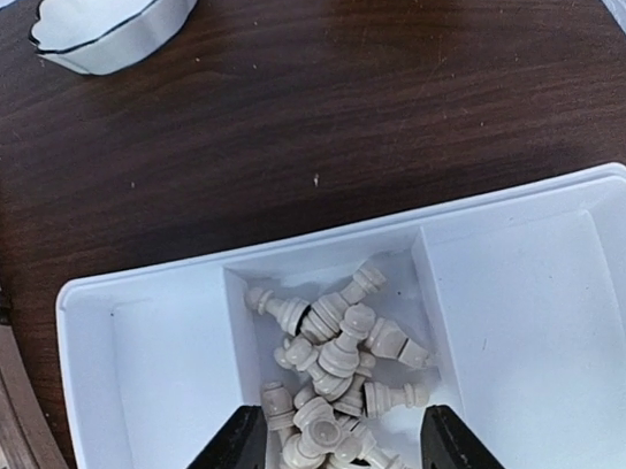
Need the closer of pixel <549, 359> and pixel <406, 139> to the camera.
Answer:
Pixel <549, 359>
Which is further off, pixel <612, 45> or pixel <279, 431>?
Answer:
Pixel <612, 45>
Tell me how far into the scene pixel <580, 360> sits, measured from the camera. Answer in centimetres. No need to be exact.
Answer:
15 centimeters
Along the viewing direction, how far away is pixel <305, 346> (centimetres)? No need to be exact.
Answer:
15 centimeters
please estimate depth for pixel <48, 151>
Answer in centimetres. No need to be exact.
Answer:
23 centimeters
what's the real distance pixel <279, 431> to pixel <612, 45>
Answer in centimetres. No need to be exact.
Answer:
32 centimeters
